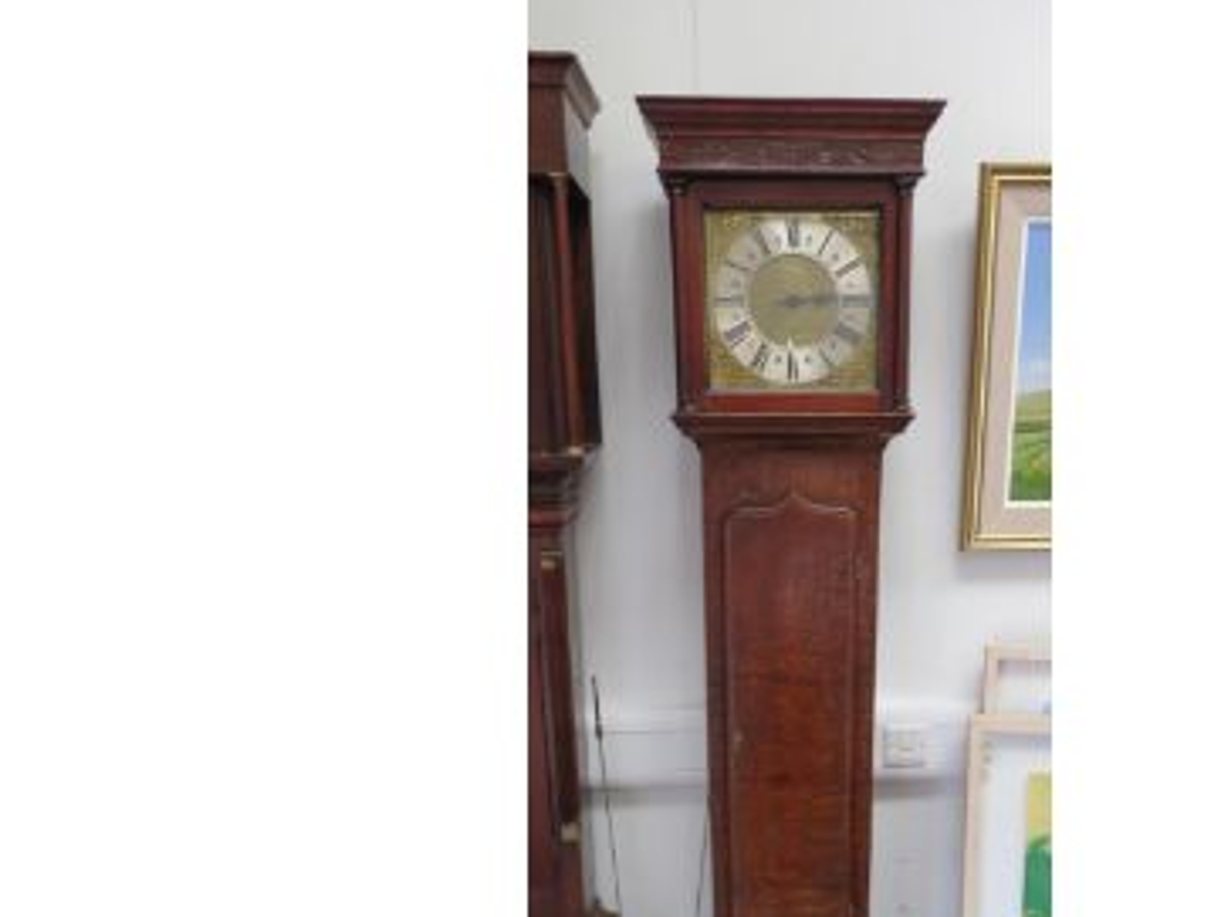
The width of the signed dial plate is 0.29 metres.
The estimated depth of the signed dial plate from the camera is 2.89 metres.
